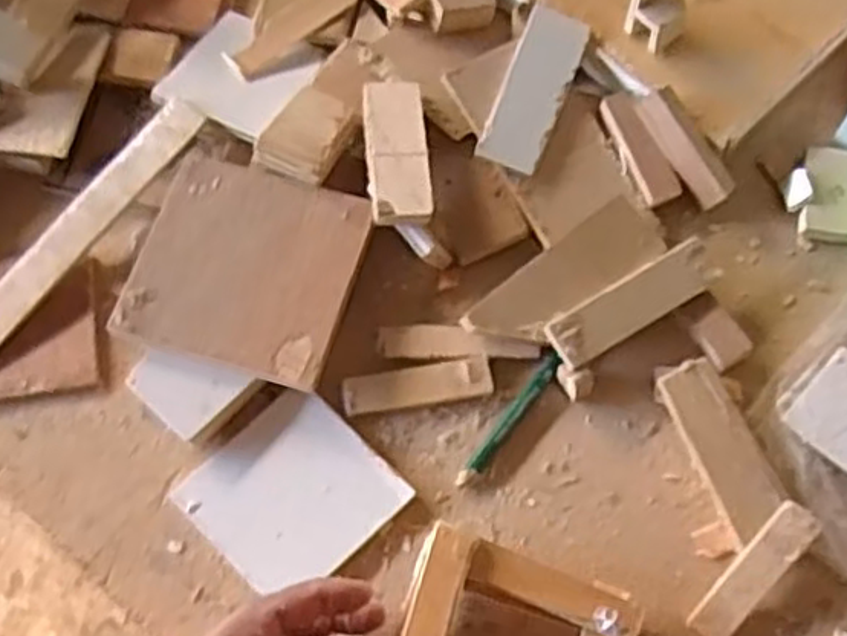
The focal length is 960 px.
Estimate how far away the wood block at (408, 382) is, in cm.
45.7
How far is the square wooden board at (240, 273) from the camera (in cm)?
45.6
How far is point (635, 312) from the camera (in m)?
0.45
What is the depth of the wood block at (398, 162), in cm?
46.8
